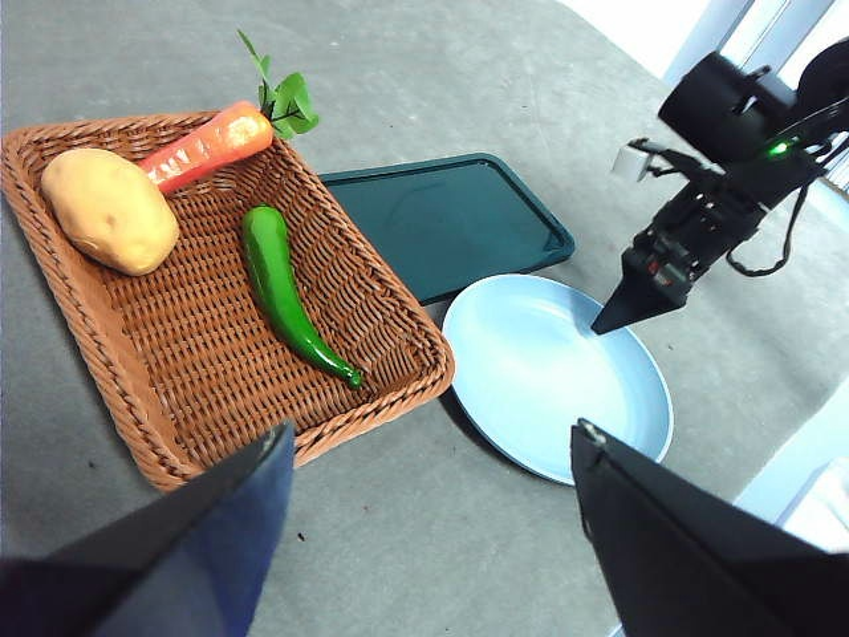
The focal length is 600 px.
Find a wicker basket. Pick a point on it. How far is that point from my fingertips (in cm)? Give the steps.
Where the fingertips would meet: at (434, 440), depth ≈ 13.3 cm
Wicker basket: at (120, 385), depth ≈ 30.5 cm
Forward = object depth - fingertip depth = 30.5 - 13.3 = 17.2 cm
Right of the fingertips ≈ -15.8 cm
Down from the fingertips ≈ 0.6 cm
Total distance = √(forward² + right² + down²) = √(17.2² + (-15.8)² + 0.6²) = 23.4 cm
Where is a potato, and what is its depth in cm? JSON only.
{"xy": [108, 207], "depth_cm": 36.8}
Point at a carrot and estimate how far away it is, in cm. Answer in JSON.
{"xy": [207, 143], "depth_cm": 43.4}
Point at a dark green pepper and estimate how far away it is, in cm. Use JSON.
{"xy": [281, 287], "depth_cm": 41.2}
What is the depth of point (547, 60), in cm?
90.3
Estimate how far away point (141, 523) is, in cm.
8.8
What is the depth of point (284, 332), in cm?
40.4
